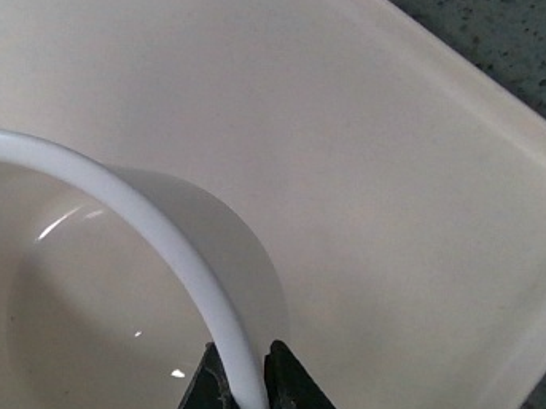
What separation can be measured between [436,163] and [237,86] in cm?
7.8

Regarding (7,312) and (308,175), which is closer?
(7,312)

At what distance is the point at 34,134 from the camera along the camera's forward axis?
0.224 meters

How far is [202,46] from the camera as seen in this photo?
0.236m

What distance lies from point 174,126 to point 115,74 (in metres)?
0.030

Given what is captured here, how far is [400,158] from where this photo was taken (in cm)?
23.8

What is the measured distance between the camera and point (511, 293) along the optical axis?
0.237m

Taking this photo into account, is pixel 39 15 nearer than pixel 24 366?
No

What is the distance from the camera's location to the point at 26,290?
0.569 ft

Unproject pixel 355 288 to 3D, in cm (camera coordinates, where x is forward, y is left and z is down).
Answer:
(23.1, -2.9, 3.0)

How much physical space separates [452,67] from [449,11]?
2.6 cm

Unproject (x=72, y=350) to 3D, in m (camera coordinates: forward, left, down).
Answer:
(0.175, 0.057, 0.042)

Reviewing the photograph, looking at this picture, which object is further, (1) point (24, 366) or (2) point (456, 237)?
(2) point (456, 237)

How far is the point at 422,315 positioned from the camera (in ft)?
0.762

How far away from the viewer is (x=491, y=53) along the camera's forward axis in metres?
0.249

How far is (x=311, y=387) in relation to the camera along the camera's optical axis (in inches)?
3.43

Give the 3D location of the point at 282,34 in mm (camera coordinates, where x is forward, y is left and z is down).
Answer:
(240, -3, -63)

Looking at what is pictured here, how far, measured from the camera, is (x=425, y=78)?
0.792 ft

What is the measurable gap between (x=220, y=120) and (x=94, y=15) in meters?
0.062

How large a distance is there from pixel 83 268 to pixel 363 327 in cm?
10.4

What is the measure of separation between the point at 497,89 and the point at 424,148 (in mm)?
31
